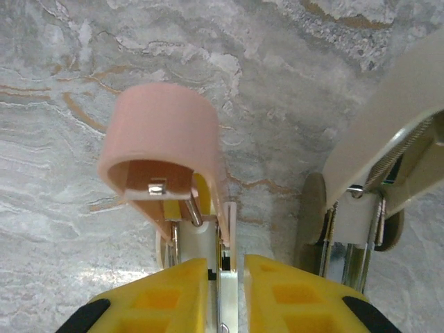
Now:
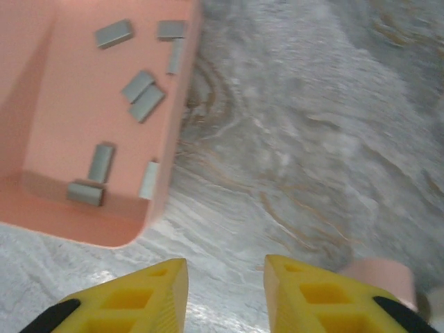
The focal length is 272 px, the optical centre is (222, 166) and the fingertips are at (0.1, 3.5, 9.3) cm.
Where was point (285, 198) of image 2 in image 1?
[101, 91]
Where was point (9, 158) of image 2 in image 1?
out of view
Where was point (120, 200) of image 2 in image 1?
out of view
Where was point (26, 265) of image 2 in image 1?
out of view
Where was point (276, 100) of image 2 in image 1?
out of view
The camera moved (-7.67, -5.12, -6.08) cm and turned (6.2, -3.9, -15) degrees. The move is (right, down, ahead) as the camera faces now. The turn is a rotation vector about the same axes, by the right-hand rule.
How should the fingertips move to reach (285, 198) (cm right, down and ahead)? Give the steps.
Same point in image 1: (101, 91)
Lens distortion: small
With the camera's turn undone = (101, 91) rotated by (-6.2, 3.9, 15) degrees = (144, 98)
Shift in x = 144 - 285 = -141 px
Pixels from centre = 144 - 222 = -78 px
Depth = (focal length × move right - pixels from centre × move ahead) / shift = (272 × (-7.67) - (-78) × (-6.08)) / (-141) = (-2086.24 - 474.24) / (-141) = -2560.48 / (-141) = 18.2 cm
Right of the camera = (x - centre x) × depth / focal length = (285 - 222) × 18.2 / 272 = 4.2 cm
Down from the camera = (y - centre y) × depth / focal length = (198 - 166) × 18.2 / 272 = 2.1 cm
Offset = (right, down, depth) - fingertips = (4.2, 2.1, 18.2) - (0.1, 3.5, 9.3) = (4.1, -1.4, 8.9) cm
Is that point where the fingertips would close? no
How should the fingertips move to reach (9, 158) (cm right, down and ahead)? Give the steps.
Same point in image 1: out of view, so can't triangulate
Depth ≈ 19.4 cm
Right of the camera ≈ -15.5 cm
Down from the camera ≈ -0.6 cm
Offset = (right, down, depth) - fingertips = (-15.5, -0.6, 19.4) - (0.1, 3.5, 9.3) = (-15.6, -4.1, 10.1) cm
Is that point where the fingertips would close? no
